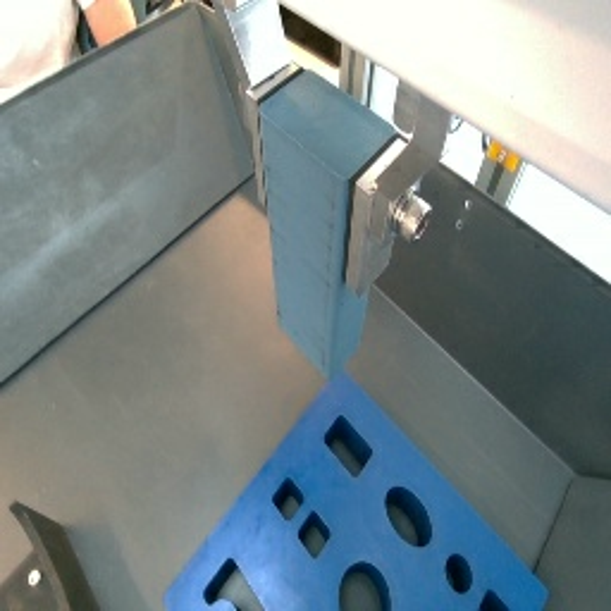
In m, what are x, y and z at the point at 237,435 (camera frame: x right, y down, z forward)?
(-0.069, 0.110, 0.419)

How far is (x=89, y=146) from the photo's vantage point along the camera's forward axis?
489mm

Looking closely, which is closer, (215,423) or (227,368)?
(215,423)

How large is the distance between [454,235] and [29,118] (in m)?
0.518

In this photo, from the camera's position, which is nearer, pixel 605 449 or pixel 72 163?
pixel 605 449

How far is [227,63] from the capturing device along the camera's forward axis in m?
0.557

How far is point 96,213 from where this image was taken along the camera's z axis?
1.626ft

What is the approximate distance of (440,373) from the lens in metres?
0.448

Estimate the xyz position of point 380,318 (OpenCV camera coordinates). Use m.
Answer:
(0.106, 0.013, 0.483)

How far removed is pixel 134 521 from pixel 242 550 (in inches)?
5.26

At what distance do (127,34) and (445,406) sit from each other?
1.812 ft

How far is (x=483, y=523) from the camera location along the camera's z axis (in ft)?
1.073

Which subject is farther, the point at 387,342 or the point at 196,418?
the point at 387,342

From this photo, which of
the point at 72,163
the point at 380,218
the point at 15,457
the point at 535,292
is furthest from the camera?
the point at 72,163

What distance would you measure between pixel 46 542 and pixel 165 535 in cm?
10.2

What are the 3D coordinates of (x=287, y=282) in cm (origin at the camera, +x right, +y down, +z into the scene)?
(-0.5, -0.8, 17.0)

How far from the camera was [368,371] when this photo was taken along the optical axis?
1.477 feet

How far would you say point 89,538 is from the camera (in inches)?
14.75

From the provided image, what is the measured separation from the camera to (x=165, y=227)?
21.28 inches

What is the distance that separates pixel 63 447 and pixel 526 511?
50.1 cm

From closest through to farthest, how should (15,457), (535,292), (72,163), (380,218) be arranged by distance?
(380,218)
(535,292)
(15,457)
(72,163)

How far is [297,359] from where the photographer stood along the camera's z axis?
46.1cm

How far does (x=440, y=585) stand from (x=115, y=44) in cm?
60.7
